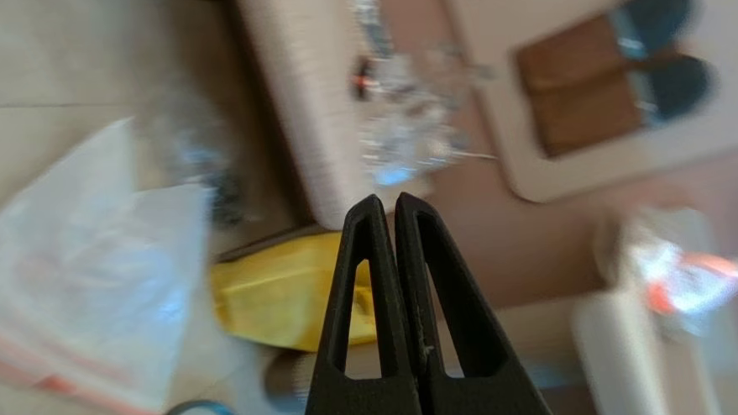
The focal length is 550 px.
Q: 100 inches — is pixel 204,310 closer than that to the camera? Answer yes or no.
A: Yes
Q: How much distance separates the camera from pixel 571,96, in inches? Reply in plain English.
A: I'd say 44.1 inches.
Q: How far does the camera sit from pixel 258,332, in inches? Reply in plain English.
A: Roughly 45.1 inches from the viewpoint.
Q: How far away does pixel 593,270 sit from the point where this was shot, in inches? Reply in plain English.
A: About 46.2 inches.
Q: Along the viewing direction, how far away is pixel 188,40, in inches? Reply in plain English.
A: 53.7 inches or so.
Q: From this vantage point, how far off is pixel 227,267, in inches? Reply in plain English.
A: Maybe 45.4 inches.
